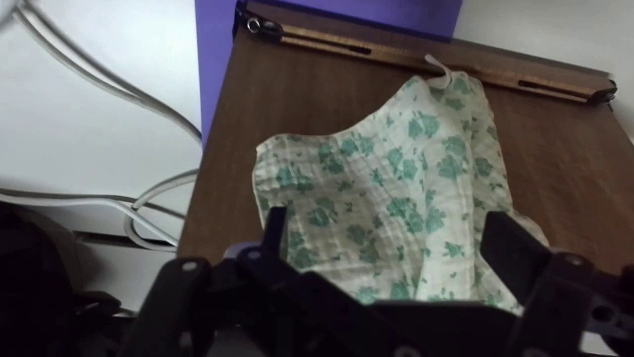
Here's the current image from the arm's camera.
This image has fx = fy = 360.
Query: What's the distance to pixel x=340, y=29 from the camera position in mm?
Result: about 340mm
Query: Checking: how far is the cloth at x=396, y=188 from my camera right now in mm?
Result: about 252mm
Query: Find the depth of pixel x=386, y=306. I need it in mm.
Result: about 96mm
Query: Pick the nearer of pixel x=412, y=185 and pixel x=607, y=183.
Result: pixel x=412, y=185
